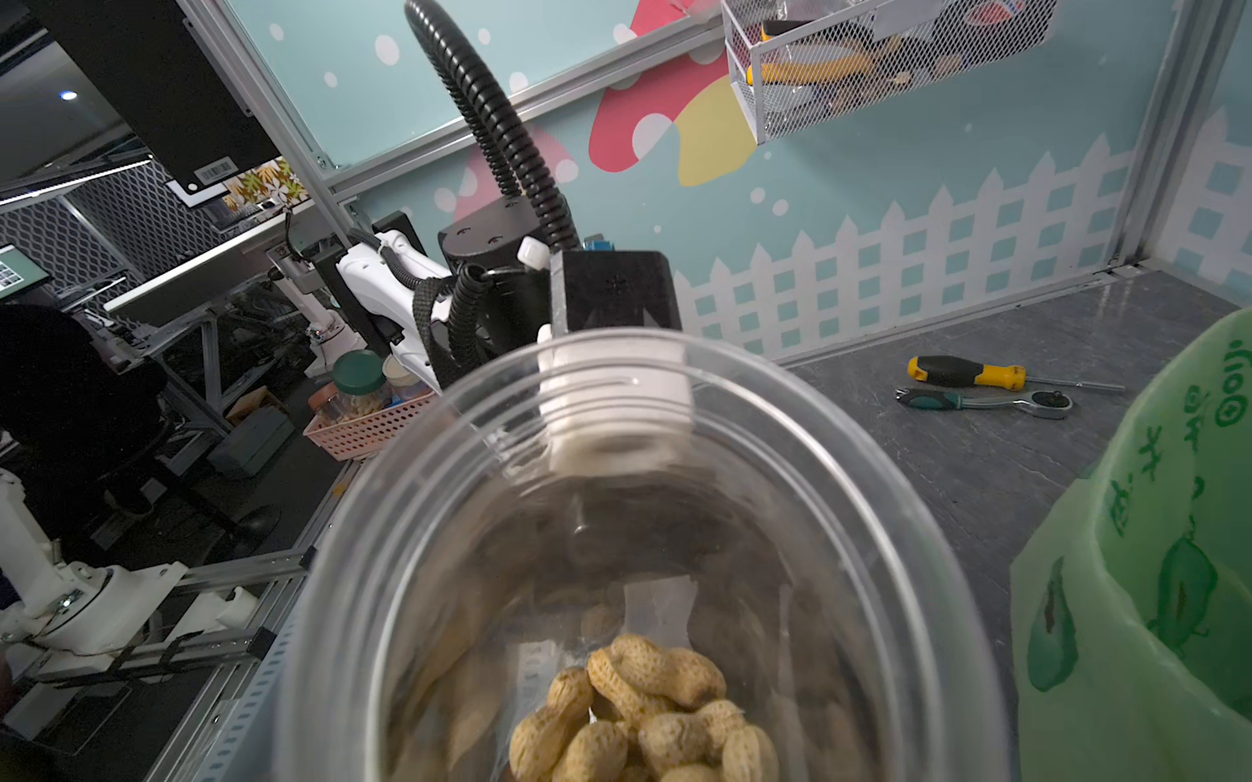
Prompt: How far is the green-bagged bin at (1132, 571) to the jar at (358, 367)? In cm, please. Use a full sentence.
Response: The direct distance between the green-bagged bin at (1132, 571) and the jar at (358, 367) works out to 85.2 cm.

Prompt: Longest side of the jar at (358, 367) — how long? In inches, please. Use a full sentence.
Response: The longest measurement of the jar at (358, 367) is around 4.2 in.

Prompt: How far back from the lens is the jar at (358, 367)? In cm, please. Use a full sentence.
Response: Relative to the camera, the jar at (358, 367) sits at a depth of 73.6 cm.

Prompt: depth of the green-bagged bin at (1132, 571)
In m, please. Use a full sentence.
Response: The depth of the green-bagged bin at (1132, 571) is 0.163 m.

